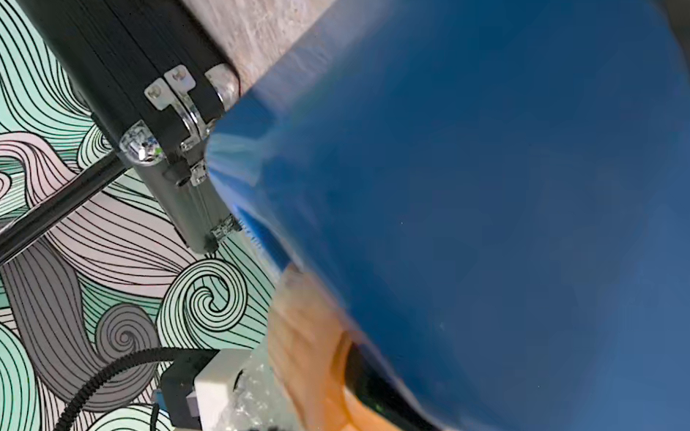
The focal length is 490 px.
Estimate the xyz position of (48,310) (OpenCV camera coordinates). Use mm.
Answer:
(-462, 139, 708)

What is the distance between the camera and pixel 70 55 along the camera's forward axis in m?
0.209

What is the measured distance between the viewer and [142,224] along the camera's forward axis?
0.760 m

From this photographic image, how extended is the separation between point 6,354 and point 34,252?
14.7cm

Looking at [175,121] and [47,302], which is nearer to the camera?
[175,121]

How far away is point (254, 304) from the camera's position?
784mm

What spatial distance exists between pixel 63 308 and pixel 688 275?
0.811 metres

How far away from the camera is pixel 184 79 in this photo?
214 mm

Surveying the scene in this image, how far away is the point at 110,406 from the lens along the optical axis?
690mm

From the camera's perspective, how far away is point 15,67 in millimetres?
438

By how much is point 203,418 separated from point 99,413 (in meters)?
0.536

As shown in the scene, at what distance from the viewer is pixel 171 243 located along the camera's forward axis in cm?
76.8

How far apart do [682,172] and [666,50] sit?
0.60 inches

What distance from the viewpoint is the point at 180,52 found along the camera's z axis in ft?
0.705

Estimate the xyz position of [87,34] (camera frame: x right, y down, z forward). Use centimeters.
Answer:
(-12.1, -8.0, 21.0)
